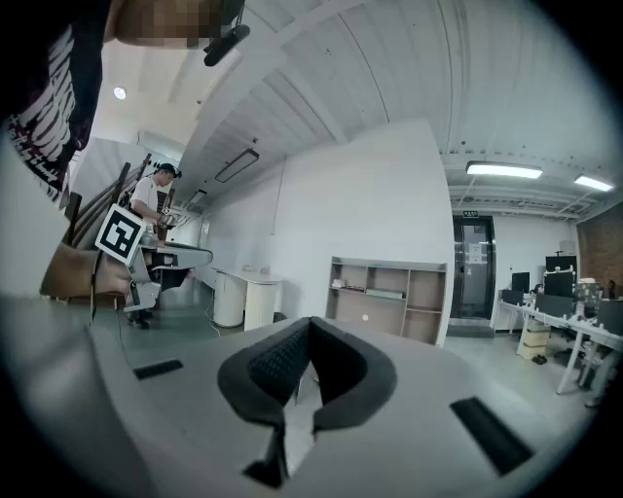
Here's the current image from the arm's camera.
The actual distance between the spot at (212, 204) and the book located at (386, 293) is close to 4.83 m.
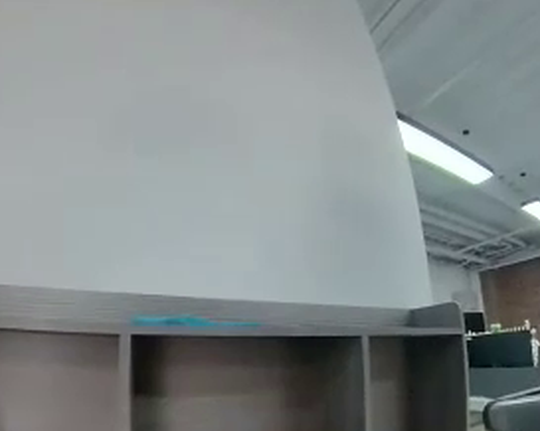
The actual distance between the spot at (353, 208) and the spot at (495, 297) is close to 5.86 m.
